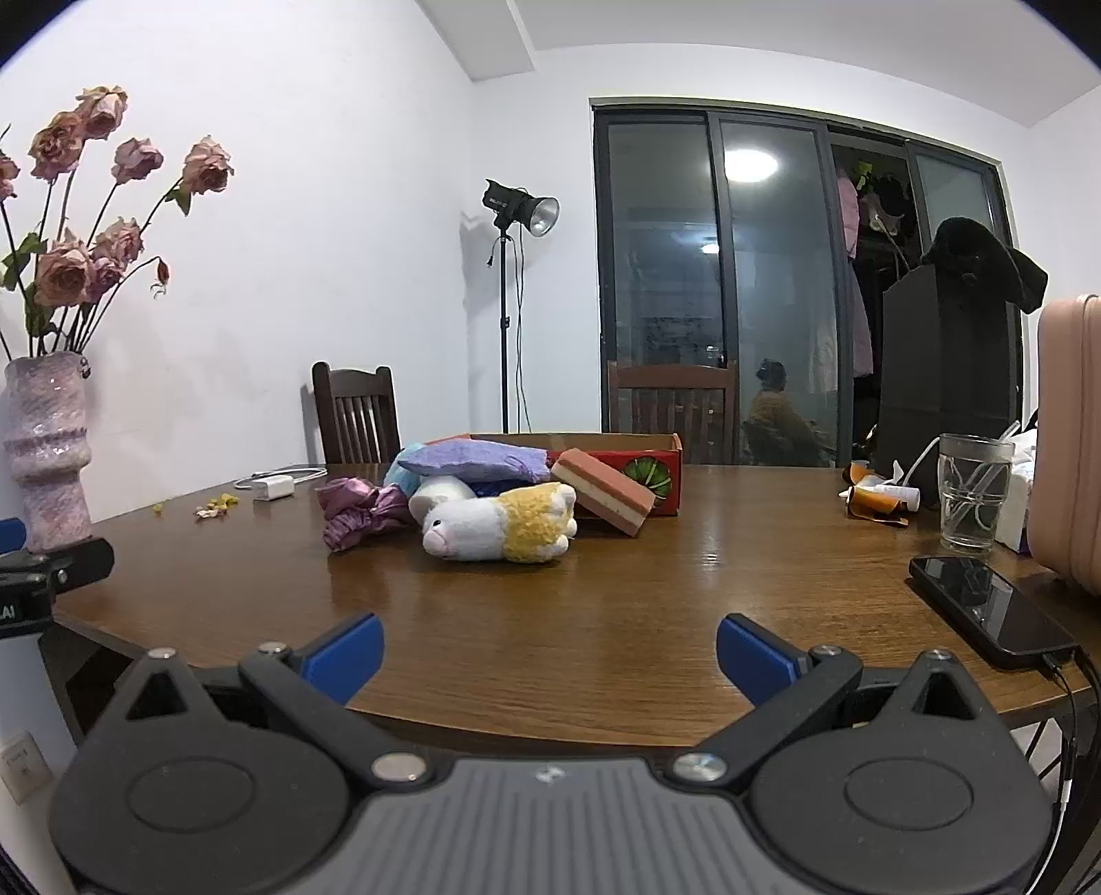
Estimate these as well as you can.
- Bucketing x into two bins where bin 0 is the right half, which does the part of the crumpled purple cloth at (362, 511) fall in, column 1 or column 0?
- Column 1.
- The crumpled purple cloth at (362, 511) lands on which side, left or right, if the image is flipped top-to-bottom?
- Left.
